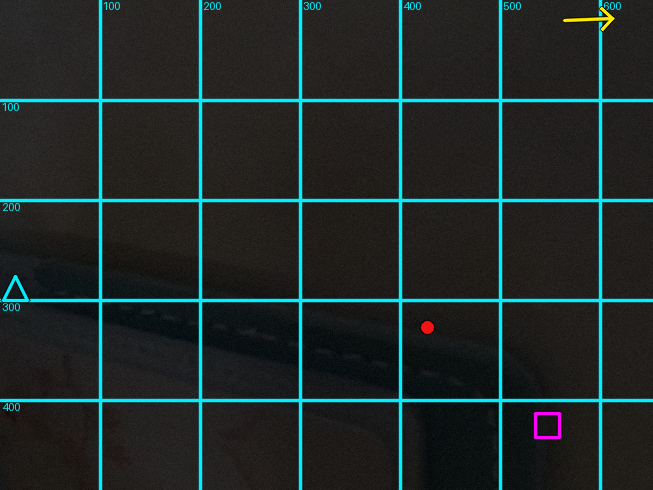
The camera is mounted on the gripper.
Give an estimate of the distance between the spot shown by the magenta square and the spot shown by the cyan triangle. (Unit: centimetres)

6.1

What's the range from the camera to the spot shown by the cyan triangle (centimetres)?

10.9

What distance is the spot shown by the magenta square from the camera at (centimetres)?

8.5

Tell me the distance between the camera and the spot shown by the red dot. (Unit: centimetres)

8.8

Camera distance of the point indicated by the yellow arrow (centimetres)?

7.0

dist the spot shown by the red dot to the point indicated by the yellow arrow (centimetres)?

3.2

